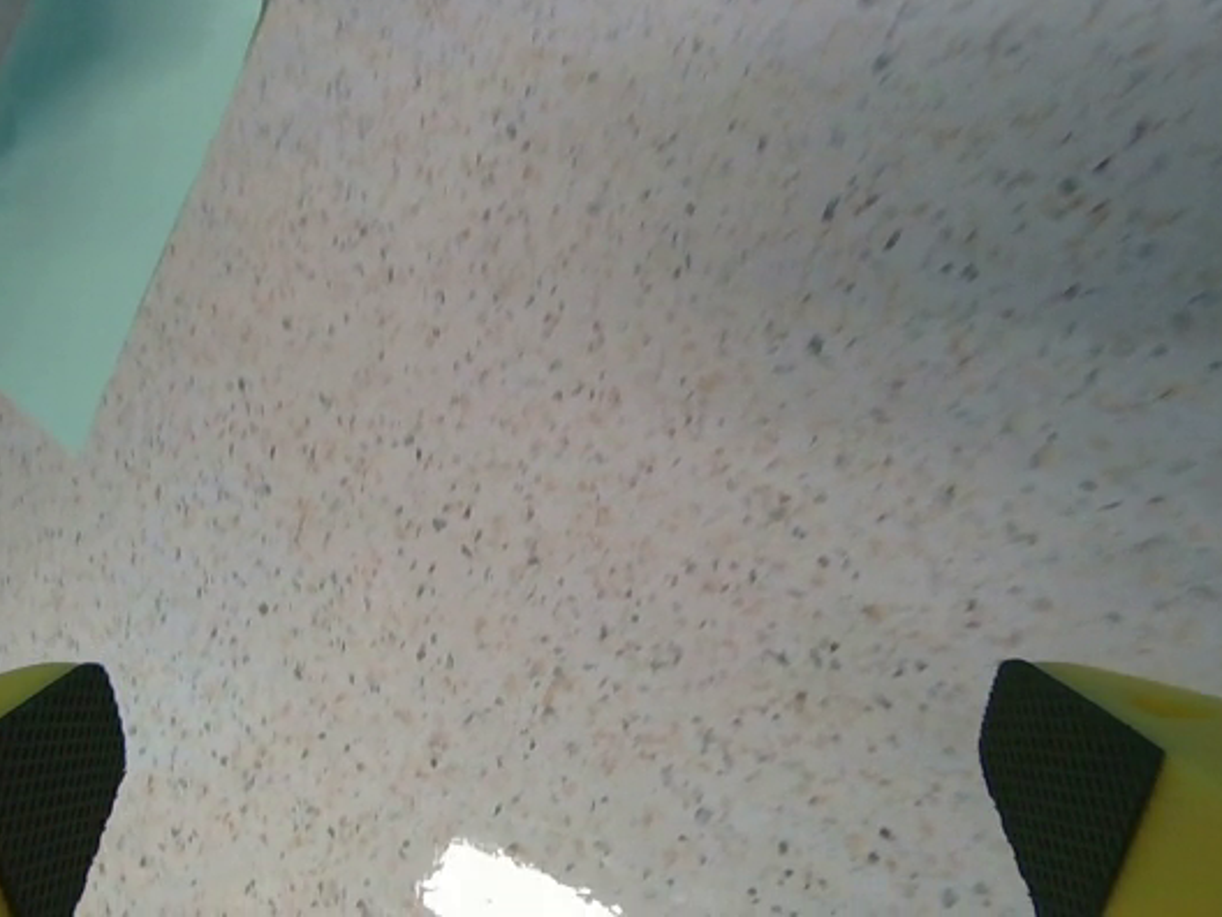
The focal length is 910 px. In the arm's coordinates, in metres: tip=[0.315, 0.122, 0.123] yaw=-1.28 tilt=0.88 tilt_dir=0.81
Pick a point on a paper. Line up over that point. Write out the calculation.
Paper: at (84, 188)
Spot straight below the gripper: (834, 661)
Offset right in the picture ≈ -0.295 m
Offset up in the picture ≈ 0.186 m
Picture right, in the arm's axes = (cos(yaw), sin(yaw)) = (cos(-1.28), sin(-1.28)) = (0.287, -0.958)
Picture up, in the arm's axes = (-sin(yaw), cos(yaw)) = (0.958, 0.287)
Move = offset right × picture right + offset up × picture up = -0.295 × (0.287, -0.958) + 0.186 × (0.958, 0.287) = (0.094, 0.336) m
Goal = tip + move = (0.315, 0.122) + (0.094, 0.336) = (0.409, 0.458) m
Length of the move = √(0.094² + 0.336²) = 0.349 m
Lined up already (within 0.02 m)? 0.349 ≥ 0.02, so no
